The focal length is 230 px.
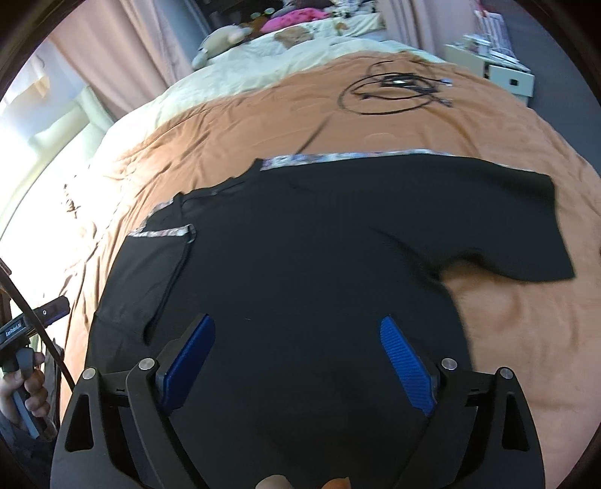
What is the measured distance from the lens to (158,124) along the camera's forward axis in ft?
2.180

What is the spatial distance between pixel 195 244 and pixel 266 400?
21.0cm

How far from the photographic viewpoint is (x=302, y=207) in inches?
10.24

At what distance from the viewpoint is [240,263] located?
9.72 inches

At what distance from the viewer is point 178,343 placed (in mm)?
73

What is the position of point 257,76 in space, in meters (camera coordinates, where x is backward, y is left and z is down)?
(-0.607, 0.134, -0.568)

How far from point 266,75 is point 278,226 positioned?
0.644m

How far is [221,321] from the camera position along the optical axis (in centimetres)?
22.1

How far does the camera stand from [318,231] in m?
0.238

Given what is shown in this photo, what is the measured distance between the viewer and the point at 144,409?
0.040m

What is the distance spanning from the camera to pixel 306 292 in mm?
210

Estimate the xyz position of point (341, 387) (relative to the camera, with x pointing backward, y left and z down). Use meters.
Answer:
(-0.159, -0.033, 0.106)

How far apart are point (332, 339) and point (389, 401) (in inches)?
2.79

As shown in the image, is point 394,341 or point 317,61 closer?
point 394,341

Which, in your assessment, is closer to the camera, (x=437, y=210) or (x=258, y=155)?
(x=437, y=210)

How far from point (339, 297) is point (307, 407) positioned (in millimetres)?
97

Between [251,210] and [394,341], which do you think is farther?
[251,210]
